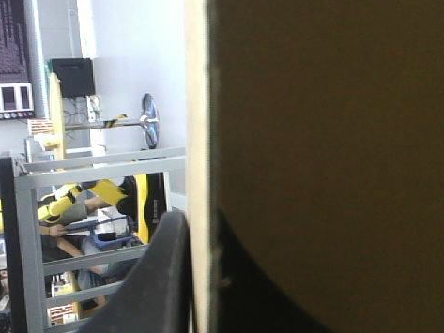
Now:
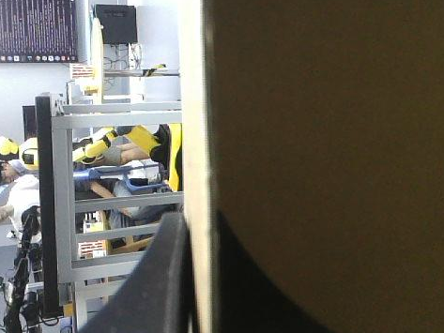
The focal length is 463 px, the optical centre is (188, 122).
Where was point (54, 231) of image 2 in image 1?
[24, 298]
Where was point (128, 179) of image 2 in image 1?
[95, 235]
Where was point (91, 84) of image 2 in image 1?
[51, 140]
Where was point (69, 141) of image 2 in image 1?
[34, 201]
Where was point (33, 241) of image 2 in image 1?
out of view
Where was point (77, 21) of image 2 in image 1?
[33, 76]
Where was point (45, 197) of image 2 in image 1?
[12, 262]
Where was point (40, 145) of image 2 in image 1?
[4, 208]
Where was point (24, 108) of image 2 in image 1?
out of view
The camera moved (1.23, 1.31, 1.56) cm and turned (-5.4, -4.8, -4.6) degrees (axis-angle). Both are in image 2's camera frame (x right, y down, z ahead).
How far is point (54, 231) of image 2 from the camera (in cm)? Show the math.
Match in image 1: (24, 298)
Lens distortion: small
Without the rotation = (24, 298) rotated by (5.4, 4.8, 4.6) degrees = (59, 235)
Parallax in x = 59 − 54 = 5 px, too small to triangulate
Estimated depth ≈ 149.6 cm
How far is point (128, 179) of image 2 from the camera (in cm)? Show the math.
Match in image 1: (95, 235)
Lens distortion: small
Without the rotation = (95, 235) rotated by (5.4, 4.8, 4.6) degrees = (129, 182)
Parallax in y = 182 − 179 = 3 px, too small to triangulate
Estimated depth ≈ 337.1 cm
